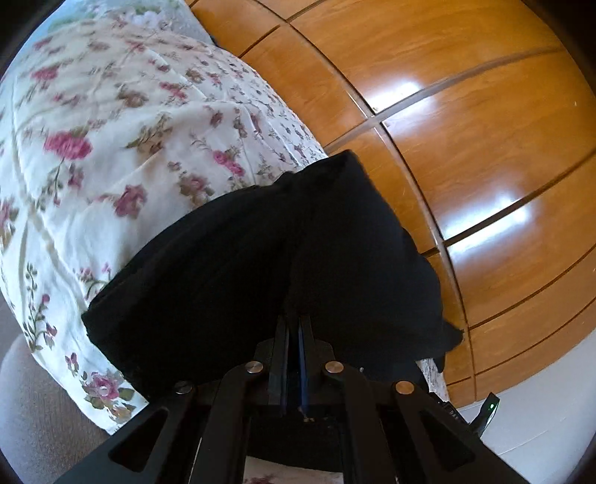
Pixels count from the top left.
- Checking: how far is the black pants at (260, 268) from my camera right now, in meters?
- 0.123 meters
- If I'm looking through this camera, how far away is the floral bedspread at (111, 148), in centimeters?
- 7.3 centimeters
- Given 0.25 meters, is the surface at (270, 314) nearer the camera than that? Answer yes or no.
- Yes
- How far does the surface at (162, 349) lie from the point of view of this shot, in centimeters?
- 7.6 centimeters
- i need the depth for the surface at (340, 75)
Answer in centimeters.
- 40.8 centimeters
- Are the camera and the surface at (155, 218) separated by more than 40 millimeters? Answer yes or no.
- Yes
